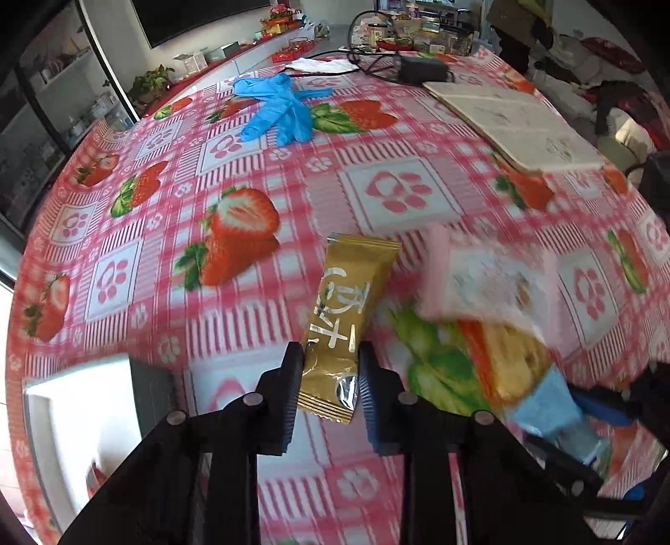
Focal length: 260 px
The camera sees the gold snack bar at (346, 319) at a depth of 11.7 centimeters.
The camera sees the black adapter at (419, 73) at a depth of 23.9 centimeters.
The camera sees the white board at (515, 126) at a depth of 19.2 centimeters.
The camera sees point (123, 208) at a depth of 21.0 centimeters.
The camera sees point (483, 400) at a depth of 10.8 centimeters.
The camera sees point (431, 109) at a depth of 22.1 centimeters.
